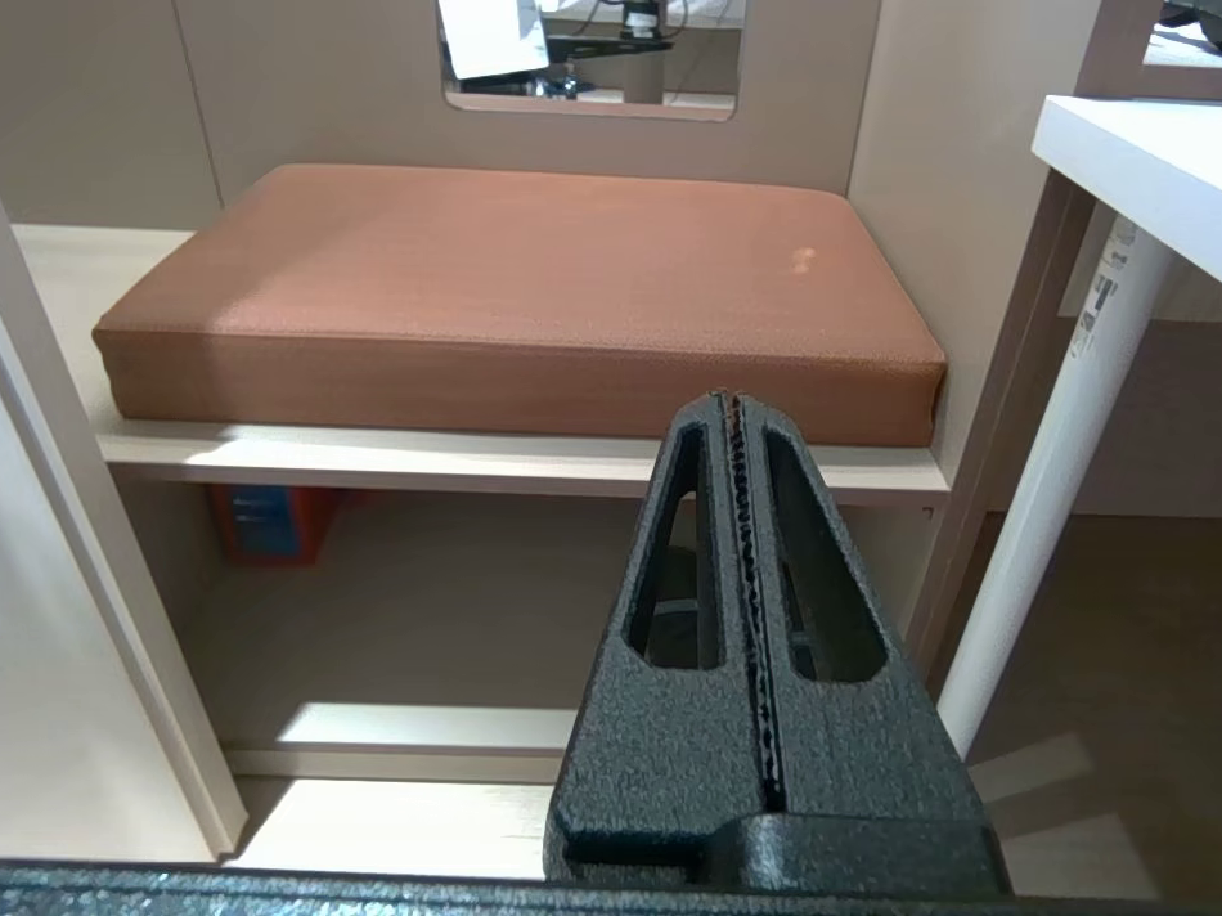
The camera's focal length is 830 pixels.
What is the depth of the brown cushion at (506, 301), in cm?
71.1
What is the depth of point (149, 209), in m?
1.043
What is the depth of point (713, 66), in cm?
96.3
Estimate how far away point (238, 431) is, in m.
0.691
